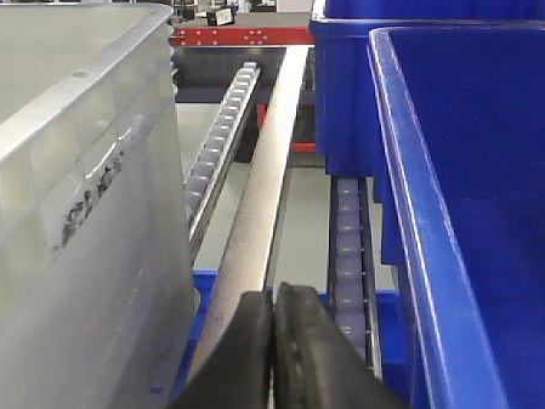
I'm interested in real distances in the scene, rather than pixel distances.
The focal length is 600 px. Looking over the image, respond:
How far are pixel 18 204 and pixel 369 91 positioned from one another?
0.435 metres

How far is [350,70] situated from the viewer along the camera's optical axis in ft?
1.894

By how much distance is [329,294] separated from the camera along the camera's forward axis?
1.606ft

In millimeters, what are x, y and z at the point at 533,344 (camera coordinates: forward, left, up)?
(411, -174, -93)

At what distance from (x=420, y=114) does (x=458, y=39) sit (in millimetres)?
74

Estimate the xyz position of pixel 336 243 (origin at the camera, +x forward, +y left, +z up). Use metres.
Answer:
(0.554, -0.059, -0.035)

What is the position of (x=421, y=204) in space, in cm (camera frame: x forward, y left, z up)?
(24.8, -6.1, 0.0)

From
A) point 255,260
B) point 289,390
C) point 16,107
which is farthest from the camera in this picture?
point 255,260

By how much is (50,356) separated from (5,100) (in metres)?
0.210

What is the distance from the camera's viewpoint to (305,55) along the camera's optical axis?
103.1cm

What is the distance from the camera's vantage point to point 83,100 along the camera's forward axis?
0.242 metres

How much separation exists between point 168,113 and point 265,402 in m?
0.314

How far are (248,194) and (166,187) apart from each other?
179 millimetres

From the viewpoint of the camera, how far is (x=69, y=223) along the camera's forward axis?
24.7 centimetres

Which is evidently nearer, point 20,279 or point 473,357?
point 473,357

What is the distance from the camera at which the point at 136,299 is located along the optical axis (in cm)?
34.4

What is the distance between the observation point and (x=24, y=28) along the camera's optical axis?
1.190 ft

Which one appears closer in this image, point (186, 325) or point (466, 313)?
point (466, 313)

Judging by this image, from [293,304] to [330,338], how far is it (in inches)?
0.61

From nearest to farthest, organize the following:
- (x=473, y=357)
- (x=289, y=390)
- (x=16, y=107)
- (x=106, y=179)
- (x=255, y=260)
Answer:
(x=289, y=390)
(x=473, y=357)
(x=106, y=179)
(x=16, y=107)
(x=255, y=260)

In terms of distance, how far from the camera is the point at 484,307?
445 millimetres

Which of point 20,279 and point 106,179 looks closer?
point 20,279

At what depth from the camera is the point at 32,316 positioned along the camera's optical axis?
0.224 metres
